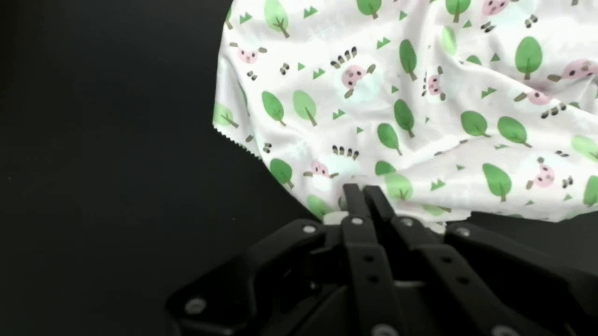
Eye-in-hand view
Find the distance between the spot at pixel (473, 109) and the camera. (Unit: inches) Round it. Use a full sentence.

In this image, the depth of the spot at pixel (473, 109) is roughly 8 in.

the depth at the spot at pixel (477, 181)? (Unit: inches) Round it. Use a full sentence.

From the lens, the spot at pixel (477, 181) is about 8 in away.

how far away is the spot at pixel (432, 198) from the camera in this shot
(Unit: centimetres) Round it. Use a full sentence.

The spot at pixel (432, 198) is at a depth of 19 cm.

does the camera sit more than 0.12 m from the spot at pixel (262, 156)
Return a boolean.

True

